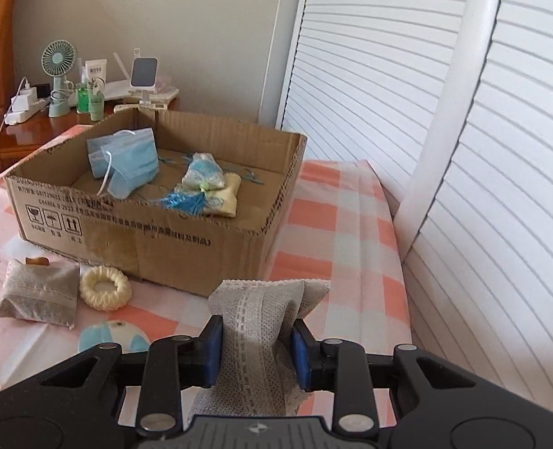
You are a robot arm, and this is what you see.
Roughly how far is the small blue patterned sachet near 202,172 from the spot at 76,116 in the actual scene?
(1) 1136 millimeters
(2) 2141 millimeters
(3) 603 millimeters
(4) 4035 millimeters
3
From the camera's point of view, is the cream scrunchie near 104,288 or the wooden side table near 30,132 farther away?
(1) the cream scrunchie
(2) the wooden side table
2
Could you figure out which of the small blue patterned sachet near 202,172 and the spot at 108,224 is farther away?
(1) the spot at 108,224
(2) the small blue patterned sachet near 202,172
2
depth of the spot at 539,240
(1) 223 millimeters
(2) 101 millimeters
1
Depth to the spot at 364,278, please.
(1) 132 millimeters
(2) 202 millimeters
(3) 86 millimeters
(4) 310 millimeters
4
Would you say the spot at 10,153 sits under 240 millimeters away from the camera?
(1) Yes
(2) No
2
